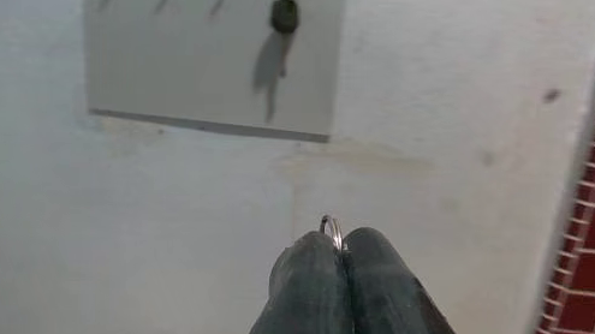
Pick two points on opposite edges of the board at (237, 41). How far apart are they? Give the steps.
Real size ≈ 28.3 cm
Opposite edges: (84, 41), (339, 41)
Size in pixels = 339 - 84 = 255 px
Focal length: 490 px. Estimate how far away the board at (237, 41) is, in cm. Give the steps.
Depth = focal length * real size / size in pixels = 490 * 28.3 / 255 = 54.4 cm
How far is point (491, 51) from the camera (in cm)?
50.6
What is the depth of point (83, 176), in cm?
60.3
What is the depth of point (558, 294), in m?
0.565
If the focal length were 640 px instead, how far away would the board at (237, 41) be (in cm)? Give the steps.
Depth = focal length * real size / size in pixels = 640 * 28.3 / 255 = 71.0 cm
